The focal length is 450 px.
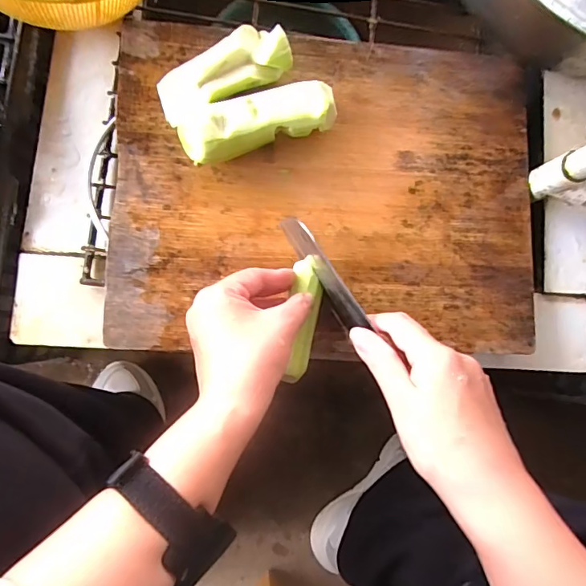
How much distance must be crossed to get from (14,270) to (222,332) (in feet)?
0.774

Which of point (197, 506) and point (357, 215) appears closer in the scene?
point (197, 506)

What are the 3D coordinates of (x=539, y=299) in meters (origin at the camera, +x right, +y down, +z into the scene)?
(0.259, 0.006, 0.478)

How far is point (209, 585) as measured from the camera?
0.669 metres

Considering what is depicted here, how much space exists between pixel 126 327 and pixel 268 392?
159 mm

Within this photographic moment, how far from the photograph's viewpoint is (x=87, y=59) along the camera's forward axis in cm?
44.1

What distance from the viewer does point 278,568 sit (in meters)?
0.670

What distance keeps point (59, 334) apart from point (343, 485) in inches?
18.89

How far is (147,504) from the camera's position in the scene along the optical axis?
25.2 centimetres

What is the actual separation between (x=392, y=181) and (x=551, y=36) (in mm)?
190

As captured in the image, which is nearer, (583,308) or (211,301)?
(211,301)

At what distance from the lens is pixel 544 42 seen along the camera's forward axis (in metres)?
0.423

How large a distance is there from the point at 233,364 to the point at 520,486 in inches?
7.49

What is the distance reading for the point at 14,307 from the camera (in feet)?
1.362

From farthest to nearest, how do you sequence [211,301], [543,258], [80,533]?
1. [543,258]
2. [211,301]
3. [80,533]

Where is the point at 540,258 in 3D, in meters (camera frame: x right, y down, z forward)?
(0.259, -0.036, 0.475)

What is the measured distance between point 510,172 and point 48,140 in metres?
0.452

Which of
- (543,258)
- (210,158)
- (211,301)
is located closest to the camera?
(211,301)

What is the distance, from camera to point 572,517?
0.375 meters

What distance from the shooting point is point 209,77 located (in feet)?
1.275

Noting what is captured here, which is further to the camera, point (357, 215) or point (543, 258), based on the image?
point (543, 258)

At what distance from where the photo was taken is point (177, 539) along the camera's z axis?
0.849ft

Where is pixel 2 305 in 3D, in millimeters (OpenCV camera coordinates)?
(-264, 11, 412)
